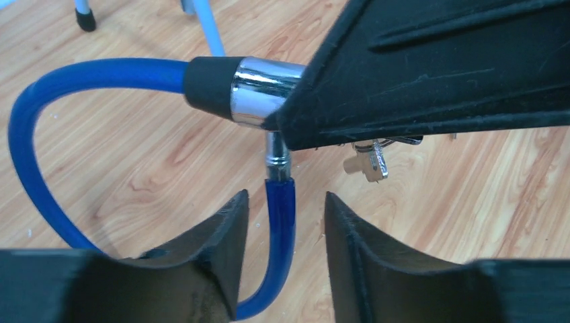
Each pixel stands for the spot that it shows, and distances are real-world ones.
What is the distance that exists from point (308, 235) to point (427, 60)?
21.1 centimetres

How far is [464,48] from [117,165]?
0.308m

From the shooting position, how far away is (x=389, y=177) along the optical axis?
283 mm

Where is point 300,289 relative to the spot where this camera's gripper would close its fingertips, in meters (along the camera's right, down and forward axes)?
(0.010, 0.087, 0.092)

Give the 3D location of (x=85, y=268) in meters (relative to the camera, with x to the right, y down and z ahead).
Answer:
(-0.024, 0.012, 0.033)

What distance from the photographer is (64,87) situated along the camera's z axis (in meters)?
0.132

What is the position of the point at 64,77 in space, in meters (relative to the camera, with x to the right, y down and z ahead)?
(-0.103, -0.039, 0.130)

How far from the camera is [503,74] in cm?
6.6

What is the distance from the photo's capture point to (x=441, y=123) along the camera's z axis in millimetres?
71

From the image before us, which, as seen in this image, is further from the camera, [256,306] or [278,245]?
[256,306]

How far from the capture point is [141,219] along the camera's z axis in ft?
0.872

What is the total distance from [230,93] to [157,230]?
0.692ft

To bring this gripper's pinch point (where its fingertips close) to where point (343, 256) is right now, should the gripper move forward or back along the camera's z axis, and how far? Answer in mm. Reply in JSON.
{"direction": "back", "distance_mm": 49}

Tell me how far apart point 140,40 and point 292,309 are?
0.352 meters

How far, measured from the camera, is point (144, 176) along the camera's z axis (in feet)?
0.929

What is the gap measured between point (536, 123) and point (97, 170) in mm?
331

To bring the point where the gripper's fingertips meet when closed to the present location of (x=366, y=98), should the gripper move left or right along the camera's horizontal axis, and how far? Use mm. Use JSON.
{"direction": "right", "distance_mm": 22}

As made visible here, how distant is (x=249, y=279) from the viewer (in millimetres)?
245

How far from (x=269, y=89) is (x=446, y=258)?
23.9cm

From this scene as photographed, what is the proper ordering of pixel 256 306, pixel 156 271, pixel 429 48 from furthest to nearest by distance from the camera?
pixel 256 306 > pixel 429 48 > pixel 156 271

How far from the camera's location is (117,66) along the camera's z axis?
0.117 meters

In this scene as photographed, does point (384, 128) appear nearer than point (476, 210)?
Yes

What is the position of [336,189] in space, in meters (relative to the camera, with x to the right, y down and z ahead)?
(0.044, 0.024, 0.278)

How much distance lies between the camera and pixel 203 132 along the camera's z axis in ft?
0.997

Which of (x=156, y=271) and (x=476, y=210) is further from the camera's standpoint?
(x=476, y=210)

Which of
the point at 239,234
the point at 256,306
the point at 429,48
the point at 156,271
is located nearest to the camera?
the point at 156,271

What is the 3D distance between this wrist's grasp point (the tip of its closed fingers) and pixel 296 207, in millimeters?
124
